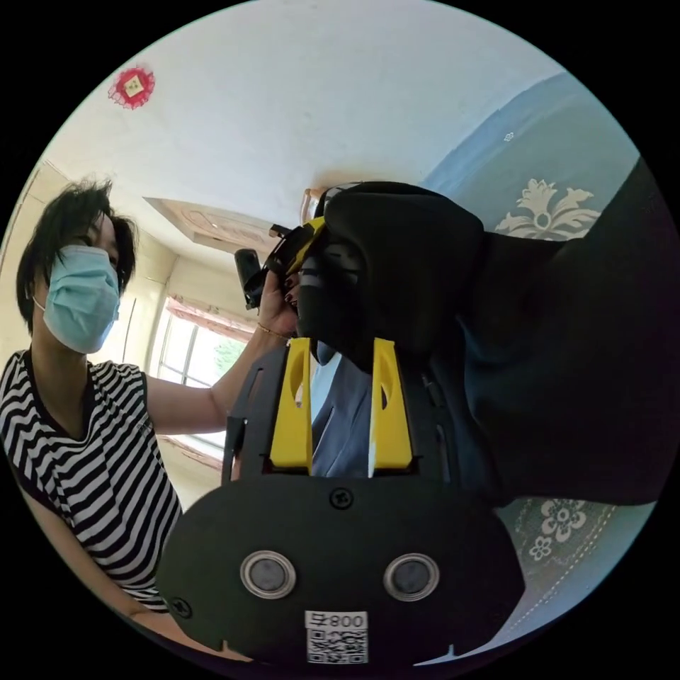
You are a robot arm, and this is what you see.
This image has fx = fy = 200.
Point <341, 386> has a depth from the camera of 44 cm.
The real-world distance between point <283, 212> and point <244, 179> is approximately 22 cm.
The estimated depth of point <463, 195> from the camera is 21 cm.
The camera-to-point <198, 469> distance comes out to 201 cm.
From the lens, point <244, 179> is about 52 cm away.
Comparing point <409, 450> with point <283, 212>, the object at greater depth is point <283, 212>.
